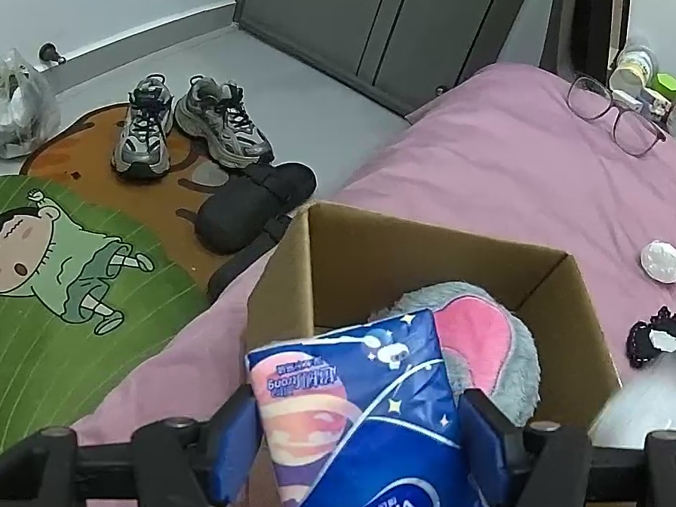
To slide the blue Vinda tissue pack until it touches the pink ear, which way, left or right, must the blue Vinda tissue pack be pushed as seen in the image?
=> right
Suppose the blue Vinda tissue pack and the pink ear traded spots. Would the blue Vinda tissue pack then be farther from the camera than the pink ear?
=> yes
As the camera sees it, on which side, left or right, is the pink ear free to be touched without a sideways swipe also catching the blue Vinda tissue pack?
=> right
